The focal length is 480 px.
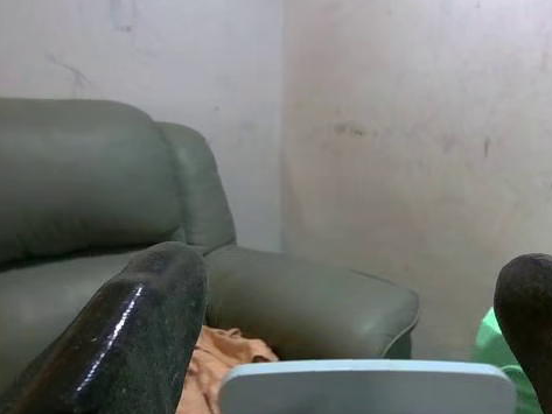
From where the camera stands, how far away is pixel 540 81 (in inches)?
37.85

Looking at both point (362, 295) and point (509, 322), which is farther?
point (362, 295)

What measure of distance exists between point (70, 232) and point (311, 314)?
516 millimetres

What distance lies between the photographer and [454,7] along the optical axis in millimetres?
1100

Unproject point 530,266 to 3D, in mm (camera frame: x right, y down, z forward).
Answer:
(51, 12, 89)

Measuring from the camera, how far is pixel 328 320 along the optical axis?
0.885m

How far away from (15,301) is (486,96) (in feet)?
3.523

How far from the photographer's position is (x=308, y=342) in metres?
0.885

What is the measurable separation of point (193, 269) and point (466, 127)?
1.133 m

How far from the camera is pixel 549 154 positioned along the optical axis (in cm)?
96.0

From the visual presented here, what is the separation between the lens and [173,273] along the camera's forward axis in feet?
0.288

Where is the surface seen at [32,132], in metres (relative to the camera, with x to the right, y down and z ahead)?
(-0.477, -0.146, 0.982)

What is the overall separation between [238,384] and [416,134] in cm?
86.7

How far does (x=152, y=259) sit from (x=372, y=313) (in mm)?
828

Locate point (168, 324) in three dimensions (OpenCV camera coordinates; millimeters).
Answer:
(-18, 20, 80)

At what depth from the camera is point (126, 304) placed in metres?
0.072

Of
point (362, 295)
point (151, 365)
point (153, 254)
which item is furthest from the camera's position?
point (362, 295)

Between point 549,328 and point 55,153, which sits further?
point 55,153

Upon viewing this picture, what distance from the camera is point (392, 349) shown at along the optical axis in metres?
0.831

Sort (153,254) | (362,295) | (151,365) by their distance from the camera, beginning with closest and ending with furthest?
(151,365)
(153,254)
(362,295)

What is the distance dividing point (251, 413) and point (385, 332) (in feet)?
1.153

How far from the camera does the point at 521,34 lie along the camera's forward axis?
0.984 m

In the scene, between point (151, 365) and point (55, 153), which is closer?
point (151, 365)
